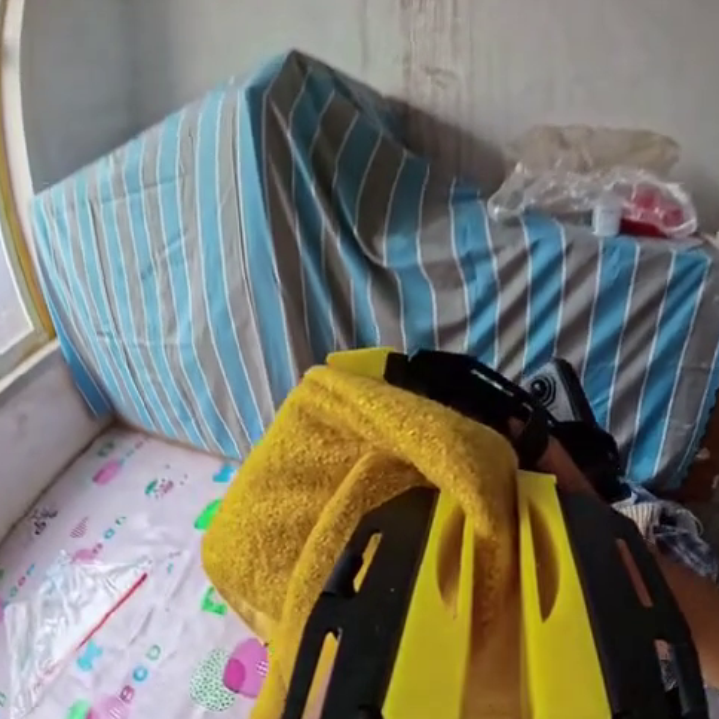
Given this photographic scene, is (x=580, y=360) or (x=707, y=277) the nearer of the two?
(x=707, y=277)

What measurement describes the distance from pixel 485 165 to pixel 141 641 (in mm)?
1679

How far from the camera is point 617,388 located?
2.709 feet

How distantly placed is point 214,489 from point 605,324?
3.969 ft

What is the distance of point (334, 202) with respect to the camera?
3.020 feet

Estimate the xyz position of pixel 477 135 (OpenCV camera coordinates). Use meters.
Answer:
(0.329, -0.747, 1.281)

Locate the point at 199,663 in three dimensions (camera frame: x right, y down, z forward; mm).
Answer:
(-413, 635, 770)

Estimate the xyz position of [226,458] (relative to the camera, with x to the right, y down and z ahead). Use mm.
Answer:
(-466, 311, 1418)

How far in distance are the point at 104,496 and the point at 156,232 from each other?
3.082 ft

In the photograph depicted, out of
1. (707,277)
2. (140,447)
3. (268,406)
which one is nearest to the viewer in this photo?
(707,277)

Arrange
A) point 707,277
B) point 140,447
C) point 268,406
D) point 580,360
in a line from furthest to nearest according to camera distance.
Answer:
point 140,447, point 268,406, point 580,360, point 707,277

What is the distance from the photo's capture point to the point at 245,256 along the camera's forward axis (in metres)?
0.963

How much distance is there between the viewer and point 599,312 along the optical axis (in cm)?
78.4

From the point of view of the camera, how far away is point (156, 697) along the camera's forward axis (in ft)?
2.312

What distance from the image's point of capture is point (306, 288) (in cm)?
98.3

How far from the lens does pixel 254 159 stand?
0.853 metres

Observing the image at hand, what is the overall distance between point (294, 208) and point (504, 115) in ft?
2.576

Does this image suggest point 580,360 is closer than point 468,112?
Yes

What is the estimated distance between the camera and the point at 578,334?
0.822m

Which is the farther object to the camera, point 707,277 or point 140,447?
point 140,447

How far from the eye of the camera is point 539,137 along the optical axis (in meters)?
0.928

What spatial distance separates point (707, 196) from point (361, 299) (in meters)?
1.143

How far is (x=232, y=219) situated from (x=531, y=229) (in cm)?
63.4
